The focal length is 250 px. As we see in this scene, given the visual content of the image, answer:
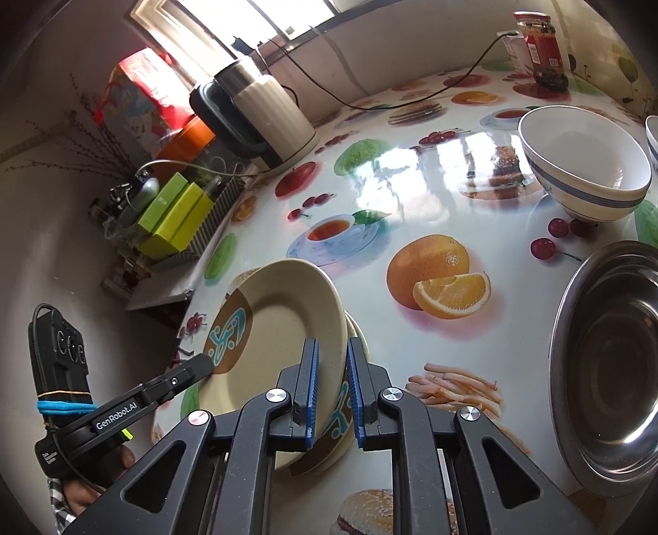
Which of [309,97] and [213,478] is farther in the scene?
[309,97]

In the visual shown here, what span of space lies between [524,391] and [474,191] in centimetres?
16.5

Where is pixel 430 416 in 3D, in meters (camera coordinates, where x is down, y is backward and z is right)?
(0.042, -0.065, 0.031)

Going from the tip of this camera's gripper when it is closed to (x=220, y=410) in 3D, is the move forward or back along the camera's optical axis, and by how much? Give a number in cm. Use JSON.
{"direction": "forward", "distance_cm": 2.8}

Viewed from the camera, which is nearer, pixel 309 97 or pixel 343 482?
pixel 343 482

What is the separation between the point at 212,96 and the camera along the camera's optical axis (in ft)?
0.975

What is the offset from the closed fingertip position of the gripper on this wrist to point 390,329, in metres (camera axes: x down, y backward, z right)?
(-0.002, -0.041, 0.041)

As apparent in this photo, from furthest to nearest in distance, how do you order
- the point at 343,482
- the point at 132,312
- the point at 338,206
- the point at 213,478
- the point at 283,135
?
1. the point at 132,312
2. the point at 283,135
3. the point at 338,206
4. the point at 343,482
5. the point at 213,478

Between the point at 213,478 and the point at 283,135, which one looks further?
the point at 283,135

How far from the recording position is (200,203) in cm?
49.9

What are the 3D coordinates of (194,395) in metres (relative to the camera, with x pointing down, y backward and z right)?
(0.139, -0.252, -0.161)

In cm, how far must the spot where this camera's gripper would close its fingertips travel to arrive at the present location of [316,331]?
1.2

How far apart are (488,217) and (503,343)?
0.102 meters

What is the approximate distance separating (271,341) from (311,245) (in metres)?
0.139

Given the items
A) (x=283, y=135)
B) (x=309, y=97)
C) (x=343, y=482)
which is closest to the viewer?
(x=343, y=482)

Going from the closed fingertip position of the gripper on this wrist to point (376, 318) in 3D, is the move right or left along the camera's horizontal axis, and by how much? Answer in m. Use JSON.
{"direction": "right", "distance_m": 0.034}

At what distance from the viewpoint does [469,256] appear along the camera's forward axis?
16.3 cm

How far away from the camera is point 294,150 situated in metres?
0.422

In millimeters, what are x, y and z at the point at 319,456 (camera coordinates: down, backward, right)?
(106, -126, -5)

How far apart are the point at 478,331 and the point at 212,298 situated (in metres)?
0.329

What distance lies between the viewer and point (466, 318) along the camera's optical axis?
0.468ft

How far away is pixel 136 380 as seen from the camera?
0.774 meters

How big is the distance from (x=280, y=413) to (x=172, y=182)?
570mm

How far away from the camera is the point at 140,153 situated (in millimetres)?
587

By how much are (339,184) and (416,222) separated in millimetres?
140

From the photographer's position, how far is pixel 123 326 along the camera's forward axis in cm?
78.1

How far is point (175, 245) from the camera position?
0.458 meters
